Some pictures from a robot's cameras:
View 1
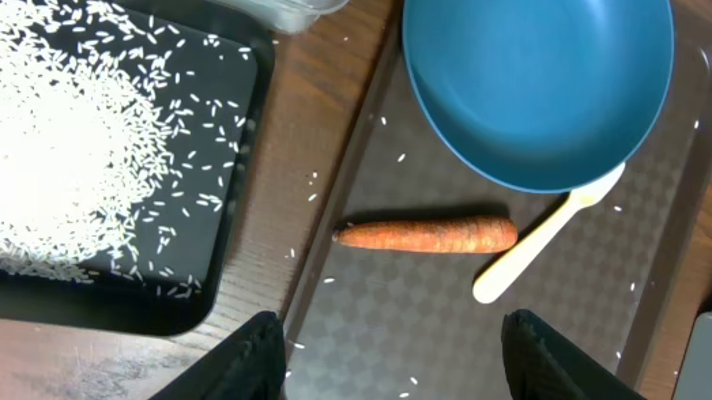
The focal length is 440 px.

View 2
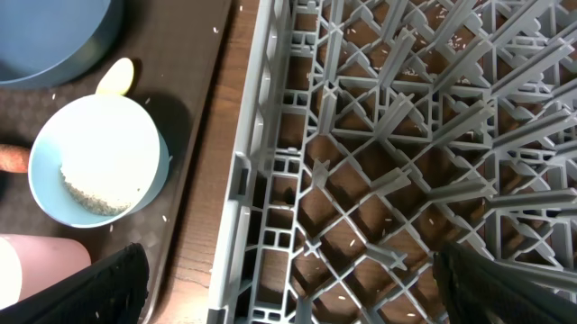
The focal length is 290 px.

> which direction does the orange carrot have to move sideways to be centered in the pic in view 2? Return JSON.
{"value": "right"}
